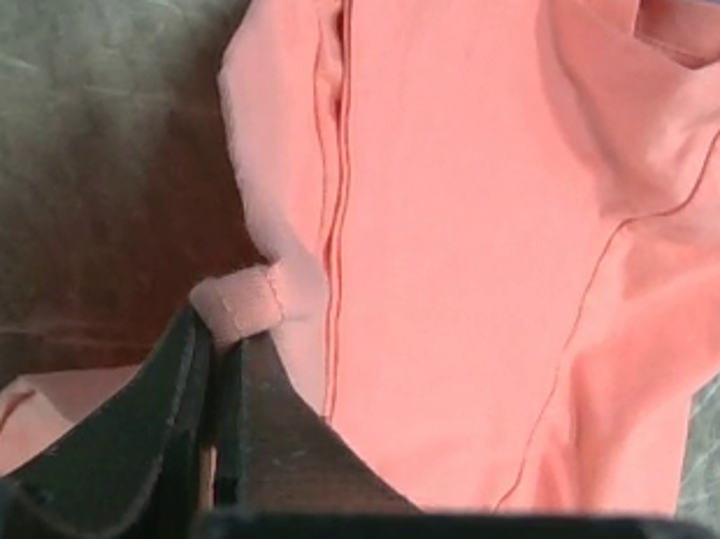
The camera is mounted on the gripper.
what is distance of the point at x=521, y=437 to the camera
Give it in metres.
0.374
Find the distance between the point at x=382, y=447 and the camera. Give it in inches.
12.7
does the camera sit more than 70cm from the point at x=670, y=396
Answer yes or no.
no
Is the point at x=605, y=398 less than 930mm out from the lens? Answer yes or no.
yes
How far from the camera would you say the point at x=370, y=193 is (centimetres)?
28.9
